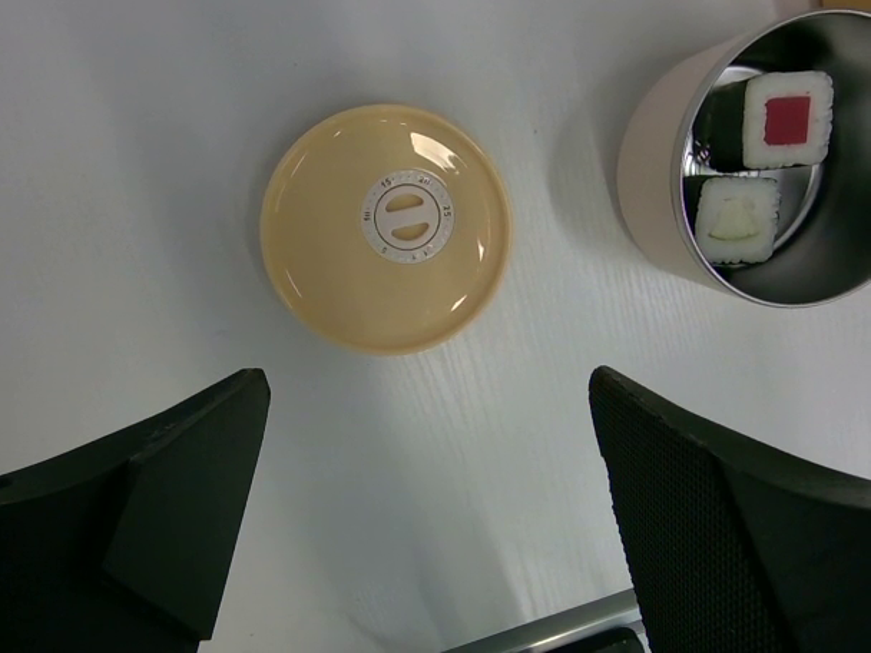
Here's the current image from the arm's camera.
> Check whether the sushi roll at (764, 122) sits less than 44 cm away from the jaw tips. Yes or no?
yes
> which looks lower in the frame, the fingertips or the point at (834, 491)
the point at (834, 491)
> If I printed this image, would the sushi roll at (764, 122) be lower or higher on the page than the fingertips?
higher
